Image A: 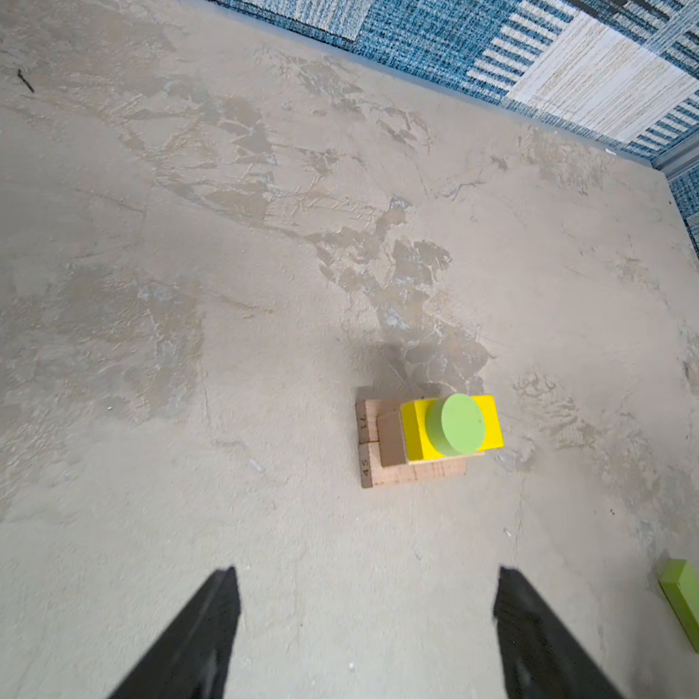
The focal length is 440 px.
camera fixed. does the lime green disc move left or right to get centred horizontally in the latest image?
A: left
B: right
A
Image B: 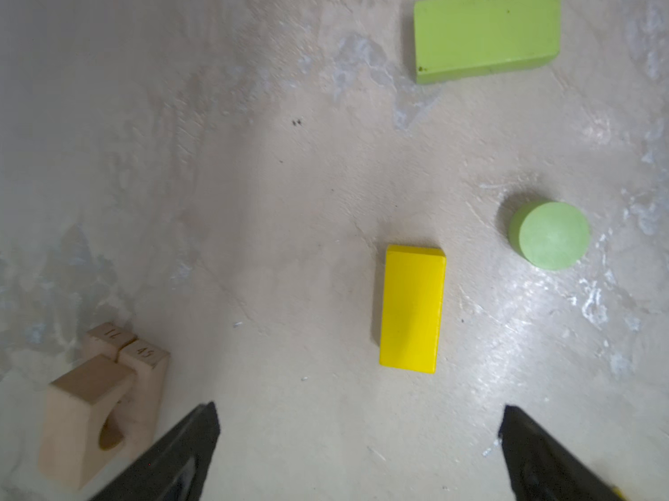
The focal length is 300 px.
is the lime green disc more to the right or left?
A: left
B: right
B
